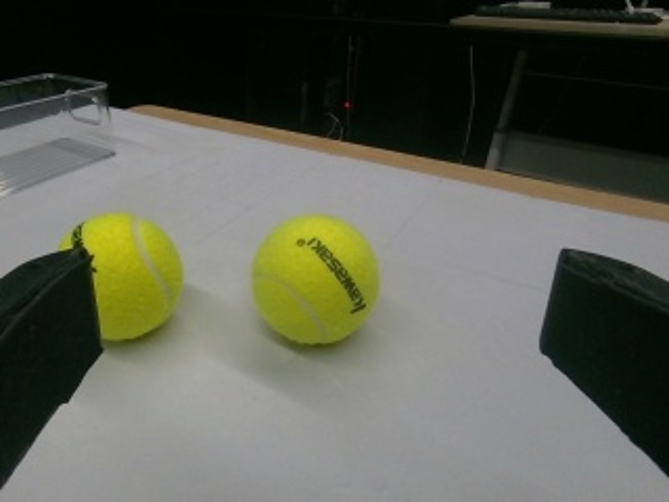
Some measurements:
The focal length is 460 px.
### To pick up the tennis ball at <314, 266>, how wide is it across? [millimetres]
61mm.

